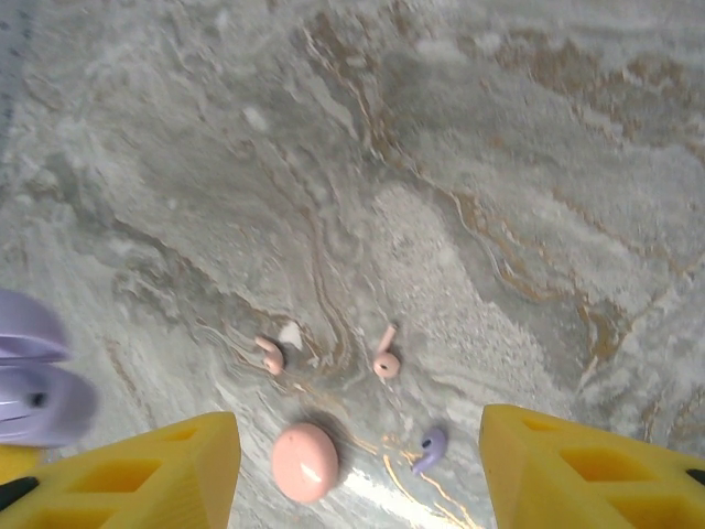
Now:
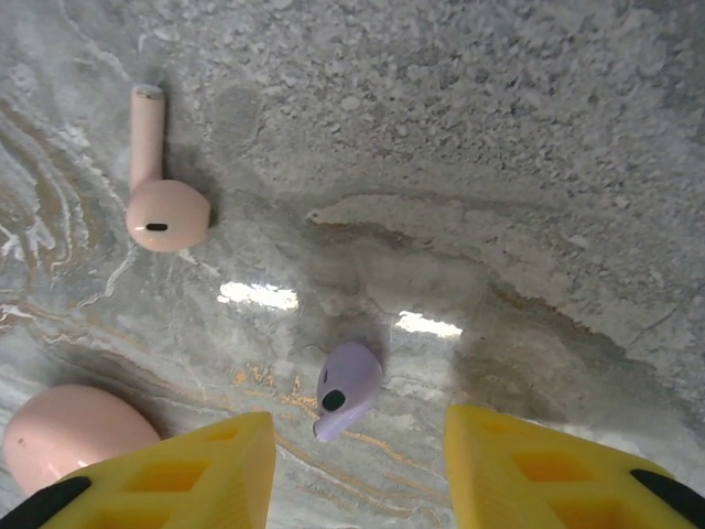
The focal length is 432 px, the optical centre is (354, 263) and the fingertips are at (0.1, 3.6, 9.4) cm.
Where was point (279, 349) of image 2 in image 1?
[406, 428]
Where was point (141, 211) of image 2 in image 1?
[380, 360]
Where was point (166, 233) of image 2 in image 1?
[385, 370]
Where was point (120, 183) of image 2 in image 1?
[369, 350]
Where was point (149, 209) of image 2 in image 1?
[382, 360]
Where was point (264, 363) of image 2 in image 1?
[398, 433]
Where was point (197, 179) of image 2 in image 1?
[397, 355]
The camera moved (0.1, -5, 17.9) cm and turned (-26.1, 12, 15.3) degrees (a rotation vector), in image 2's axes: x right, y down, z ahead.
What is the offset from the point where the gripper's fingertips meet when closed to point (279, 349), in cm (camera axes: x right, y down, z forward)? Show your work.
Same point in image 1: (406, 428)
Lens distortion: small
Corrected for the turn = (406, 428) rotated by (26.1, -12, -15.3) degrees = (328, 219)
Parallax in y = 219 - 349 = -130 px
Pixels from centre = 219 - 263 = -44 px
Depth = (focal length · move down - pixels from centre · move ahead) / parallax = (432 · (-5) - (-44) · 17.9) / (-130) = (-2160 - (-787.6)) / (-130) = -1372.4 / (-130) = 10.6 cm
Right of the camera = (x - centre x) · depth / focal length = (279 - 354) · 10.6 / 432 = -1.8 cm
Down from the camera = (y - centre y) · depth / focal length = (349 - 263) · 10.6 / 432 = 2.1 cm
From the fingertips = (right, down, depth) - fingertips = (-1.8, 2.1, 10.6) - (0.1, 3.6, 9.4) = (-1.9, -1.5, 1.2) cm
Between the fingers? no
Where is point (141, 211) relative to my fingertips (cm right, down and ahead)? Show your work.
Same point in image 1: (380, 360)
Lens distortion: small
Corrected for the turn = (380, 360) rotated by (26.1, -12, -15.3) degrees = (287, 163)
Parallax in x = 287 - 141 = 146 px
Pixels from centre = 287 - 354 = -67 px
Depth = (focal length · move right - pixels from centre · move ahead) / parallax = (432 · 0.1 - (-67) · 17.9) / 146 = (43.2 - (-1199.3)) / 146 = 1242.5 / 146 = 8.5 cm
Right of the camera = (x - centre x) · depth / focal length = (141 - 354) · 8.5 / 432 = -4.2 cm
Down from the camera = (y - centre y) · depth / focal length = (211 - 263) · 8.5 / 432 = -1.0 cm
From the fingertips = (right, down, depth) - fingertips = (-4.2, -1.0, 8.5) - (0.1, 3.6, 9.4) = (-4.3, -4.6, -0.9) cm
Between the fingers? no
